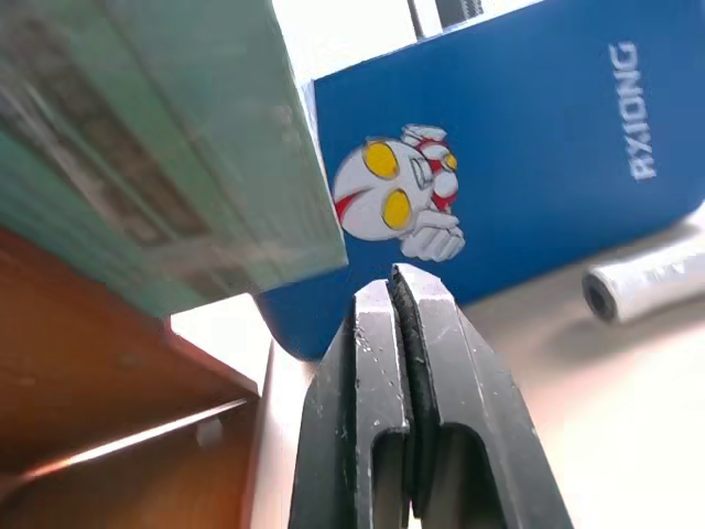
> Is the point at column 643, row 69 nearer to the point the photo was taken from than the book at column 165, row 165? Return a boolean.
false
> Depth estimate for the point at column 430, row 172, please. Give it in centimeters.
22.5 cm
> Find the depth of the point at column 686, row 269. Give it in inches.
7.7 in
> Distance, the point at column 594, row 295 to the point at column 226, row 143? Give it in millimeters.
193 mm
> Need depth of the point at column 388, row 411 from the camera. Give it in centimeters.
6.0 cm
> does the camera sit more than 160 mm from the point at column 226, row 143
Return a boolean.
false
